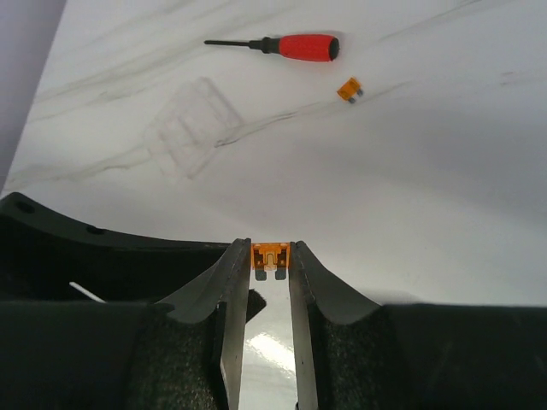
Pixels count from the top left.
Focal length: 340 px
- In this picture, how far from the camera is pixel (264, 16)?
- The camera is 35.0 cm from pixel (264, 16).
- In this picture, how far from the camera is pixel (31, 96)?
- The camera is 56.1 cm from pixel (31, 96).
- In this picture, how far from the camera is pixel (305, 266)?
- The camera is 10.9 cm from pixel (305, 266).
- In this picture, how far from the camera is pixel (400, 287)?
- The camera is 26.4 cm from pixel (400, 287).
